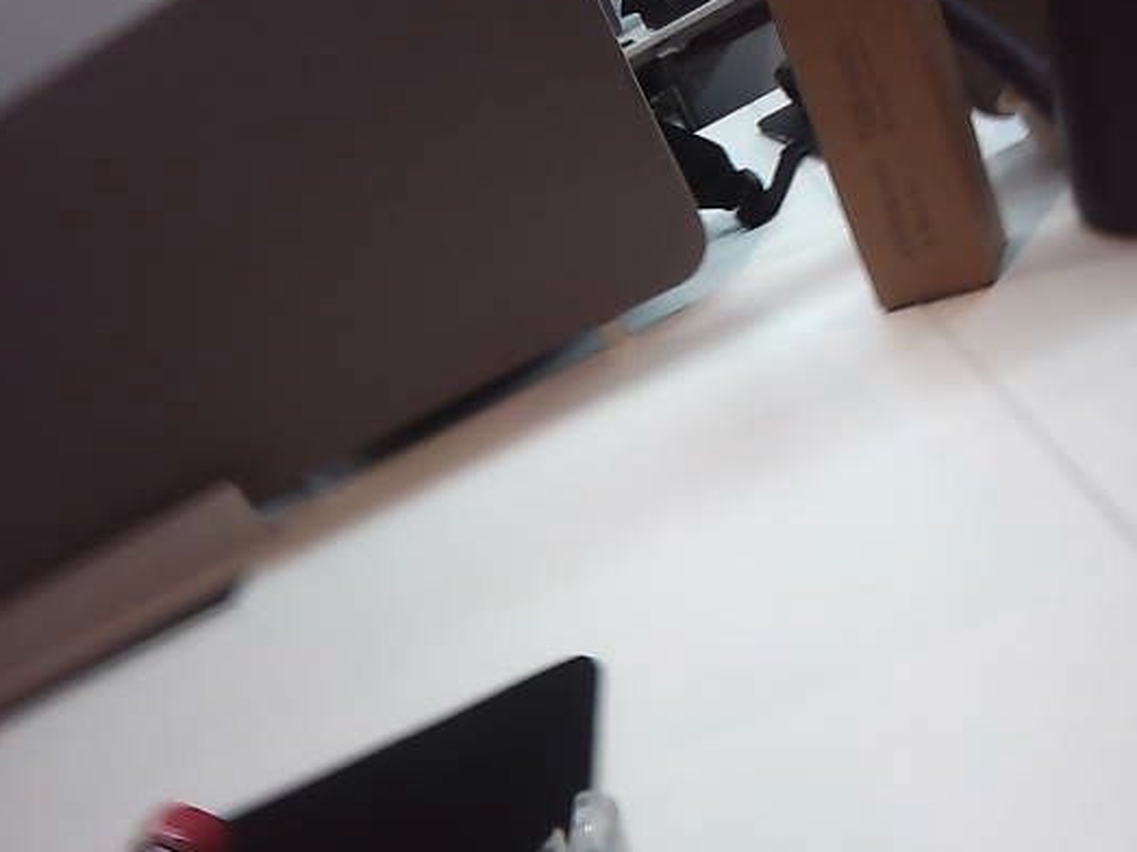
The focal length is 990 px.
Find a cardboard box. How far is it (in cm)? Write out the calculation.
Pixel: (864, 38)
Endpoints: (820, 144), (965, 96)
Size in the image = √((965 − 820)² + (144 − 96)²) = 153 px
True size ≈ 7.7 cm
Distance from the camera = focal length × true size ÷ size in the image = 990 × 7.7 ÷ 153 = 49.8 cm
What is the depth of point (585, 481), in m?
0.584
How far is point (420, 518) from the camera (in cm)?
67.2
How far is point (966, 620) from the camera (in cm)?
33.3
